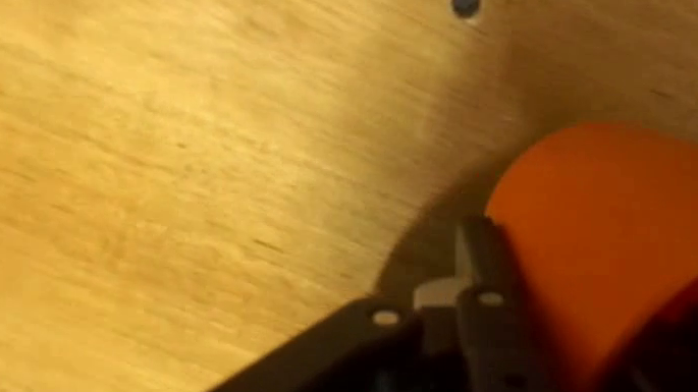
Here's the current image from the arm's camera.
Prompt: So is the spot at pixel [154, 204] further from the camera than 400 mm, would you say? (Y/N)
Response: N.

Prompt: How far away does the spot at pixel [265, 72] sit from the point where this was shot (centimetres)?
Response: Estimated at 25.0 cm.

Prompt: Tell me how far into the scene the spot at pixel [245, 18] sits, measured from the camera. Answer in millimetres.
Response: I'd estimate 244 mm.

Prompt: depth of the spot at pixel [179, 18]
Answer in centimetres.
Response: About 24.7 cm.

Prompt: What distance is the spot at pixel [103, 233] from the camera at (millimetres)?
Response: Looks like 286 mm.

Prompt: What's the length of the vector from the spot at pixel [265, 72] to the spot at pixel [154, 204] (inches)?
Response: It comes to 2.7 in.

